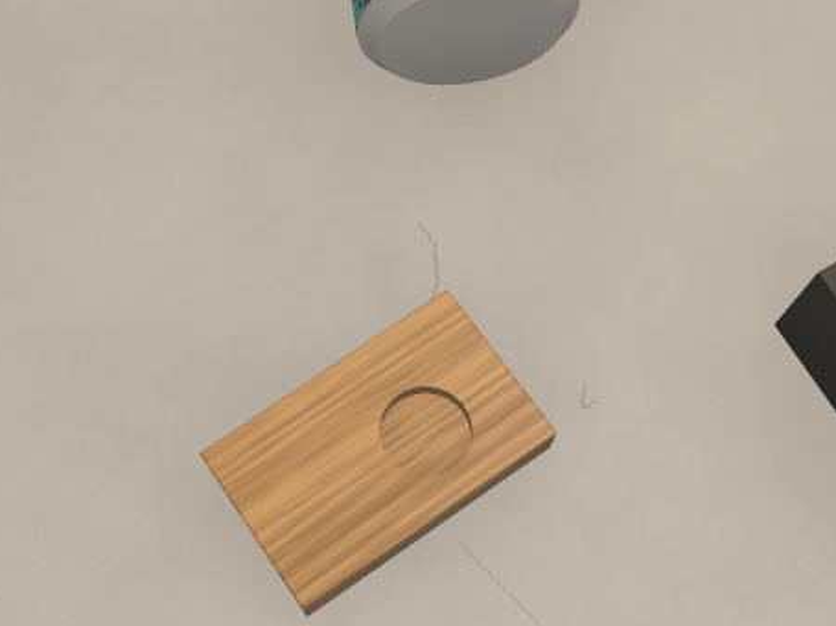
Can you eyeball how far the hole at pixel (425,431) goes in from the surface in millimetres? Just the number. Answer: 6
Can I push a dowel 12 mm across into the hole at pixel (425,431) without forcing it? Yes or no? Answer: Yes.
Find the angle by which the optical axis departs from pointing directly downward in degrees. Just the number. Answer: 19
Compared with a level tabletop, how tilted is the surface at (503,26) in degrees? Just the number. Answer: 90
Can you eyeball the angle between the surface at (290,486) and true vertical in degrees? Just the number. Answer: 90
